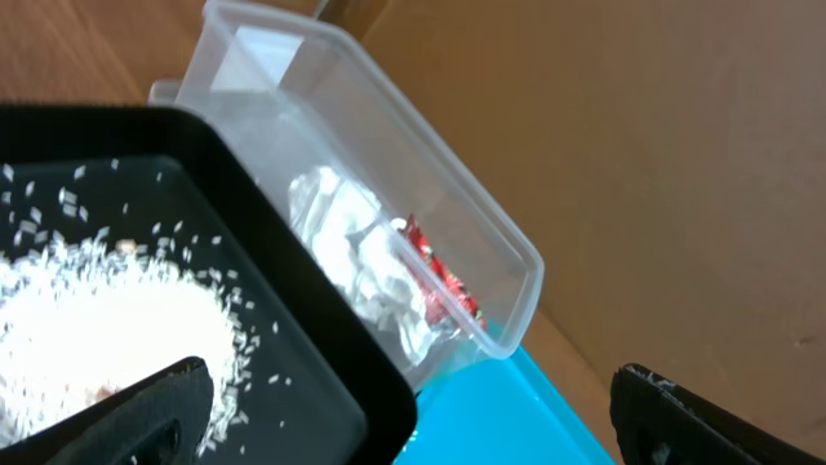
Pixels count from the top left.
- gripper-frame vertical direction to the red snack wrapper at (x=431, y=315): Down
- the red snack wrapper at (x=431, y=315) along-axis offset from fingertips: 18.1 cm
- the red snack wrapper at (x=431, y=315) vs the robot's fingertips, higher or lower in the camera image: Higher
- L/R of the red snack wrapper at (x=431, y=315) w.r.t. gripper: Right
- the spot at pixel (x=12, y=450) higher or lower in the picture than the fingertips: Lower
